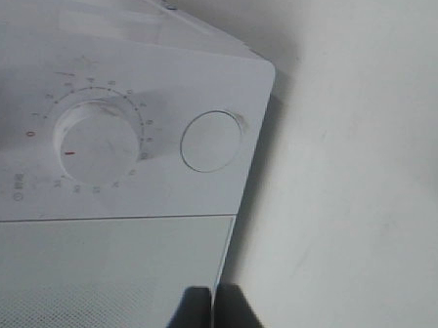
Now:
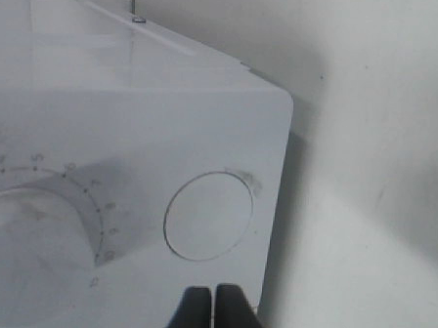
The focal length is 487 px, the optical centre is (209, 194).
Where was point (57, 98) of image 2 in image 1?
[128, 46]
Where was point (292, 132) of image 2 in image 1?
[273, 95]
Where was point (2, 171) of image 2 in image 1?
[90, 88]
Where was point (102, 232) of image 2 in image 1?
[142, 139]
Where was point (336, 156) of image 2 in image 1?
[300, 112]
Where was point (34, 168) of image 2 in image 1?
[109, 89]
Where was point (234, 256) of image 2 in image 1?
[224, 173]
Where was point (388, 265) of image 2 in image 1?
[322, 181]
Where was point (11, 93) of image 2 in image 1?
[103, 39]
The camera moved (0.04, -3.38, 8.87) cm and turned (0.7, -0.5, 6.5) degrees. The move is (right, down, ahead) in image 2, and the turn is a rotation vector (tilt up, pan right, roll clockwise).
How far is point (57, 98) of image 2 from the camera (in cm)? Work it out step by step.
Match in image 1: (128, 46)
Lens distortion: small
With the camera's turn undone = (128, 46) rotated by (-0.7, 0.5, -6.5) degrees = (117, 62)
Disparity in x = 117 - 57 = 60 px
Pixels from centre = 117 - 209 = -92 px
Depth = (focal length * move right - pixels from centre * move ahead) / disparity = (487 * 0.04 - (-92) * 8.87) / 60 = (19.48 - (-816.04)) / 60 = 835.52 / 60 = 13.9 cm
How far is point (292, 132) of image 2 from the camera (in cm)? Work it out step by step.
Match in image 1: (273, 95)
Lens distortion: small
With the camera's turn undone = (273, 95) rotated by (-0.7, 0.5, -6.5) degrees = (266, 94)
Disparity in y = 94 - 132 = -38 px
Pixels from centre = 94 - 194 = -100 px
Depth = (focal length * move down - pixels from centre * move ahead) / disparity = (487 * (-3.38) - (-100) * 8.87) / (-38) = (-1646.06 - (-887)) / (-38) = -759.06 / (-38) = 20.0 cm
